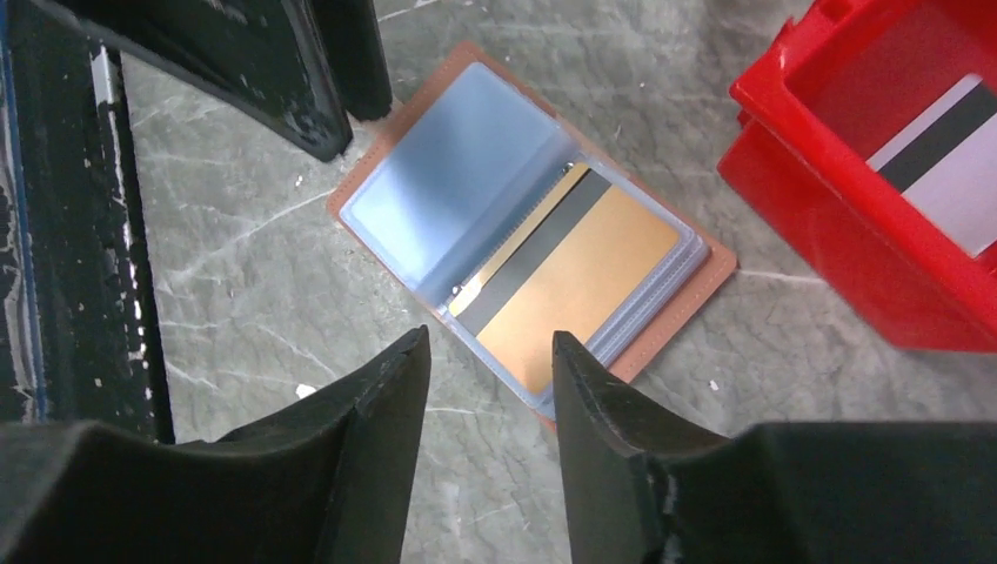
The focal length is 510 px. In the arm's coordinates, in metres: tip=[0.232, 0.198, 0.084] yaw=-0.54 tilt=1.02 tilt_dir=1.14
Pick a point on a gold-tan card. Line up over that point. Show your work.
Gold-tan card: at (590, 243)
Where the gripper would land: (518, 345)
Offset right in the image ≈ 0.029 m
Offset up in the image ≈ 0.041 m
Image right, in the arm's axes = (cos(yaw), sin(yaw)) = (cos(-0.54), sin(-0.54)) = (0.858, -0.514)
Image up, in the arm's axes = (-sin(yaw), cos(yaw)) = (0.514, 0.858)
Move = offset right × image right + offset up × image up = 0.029 × (0.858, -0.514) + 0.041 × (0.514, 0.858) = (0.046, 0.020) m
Target = tip + move = (0.232, 0.198) + (0.046, 0.020) = (0.278, 0.218) m
Length of the move = √(0.046² + 0.020²) = 0.050 m
Lined up to begin with (within 0.02 m)? 0.050 ≥ 0.02, so no
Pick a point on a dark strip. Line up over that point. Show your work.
Dark strip: at (593, 185)
Where the gripper would land: (518, 345)
Offset right in the image ≈ 0.031 m
Offset up in the image ≈ 0.067 m
Image right, in the arm's axes = (cos(yaw), sin(yaw)) = (cos(-0.54), sin(-0.54)) = (0.858, -0.514)
Image up, in the arm's axes = (-sin(yaw), cos(yaw)) = (0.514, 0.858)
Move = offset right × image right + offset up × image up = 0.031 × (0.858, -0.514) + 0.067 × (0.514, 0.858) = (0.061, 0.042) m
Target = tip + move = (0.232, 0.198) + (0.061, 0.042) = (0.293, 0.240) m
Length of the move = √(0.061² + 0.042²) = 0.074 m
Lined up to begin with (within 0.02 m)? 0.074 ≥ 0.02, so no
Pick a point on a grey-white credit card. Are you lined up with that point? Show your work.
Grey-white credit card: at (936, 161)
Where the gripper would land: (518, 345)
Offset right in the image ≈ 0.168 m
Offset up in the image ≈ 0.072 m
Image right, in the arm's axes = (cos(yaw), sin(yaw)) = (cos(-0.54), sin(-0.54)) = (0.858, -0.514)
Image up, in the arm's axes = (-sin(yaw), cos(yaw)) = (0.514, 0.858)
Move = offset right × image right + offset up × image up = 0.168 × (0.858, -0.514) + 0.072 × (0.514, 0.858) = (0.181, -0.025) m
Target = tip + move = (0.232, 0.198) + (0.181, -0.025) = (0.413, 0.173) m
Length of the move = √(0.181² + (-0.025)²) = 0.183 m
Lined up (within 0.02 m)? 0.183 ≥ 0.02, so no
